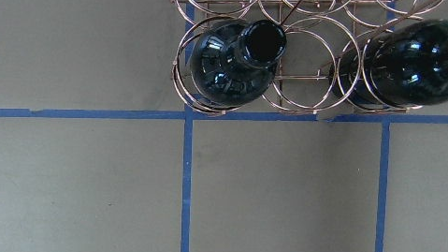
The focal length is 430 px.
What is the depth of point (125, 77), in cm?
51.5
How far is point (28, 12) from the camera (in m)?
0.508
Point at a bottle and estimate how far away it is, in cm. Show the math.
Location: (226, 77)
Edge pixels: (236, 105), (238, 20)
Size in pixels = √((238 - 236)² + (105 - 20)²) = 85 px
True size ≈ 6.8 cm
Distance from the camera = focal length · true size / size in pixels = 430 · 6.8 / 85 = 34.4 cm
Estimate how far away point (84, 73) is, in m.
0.514
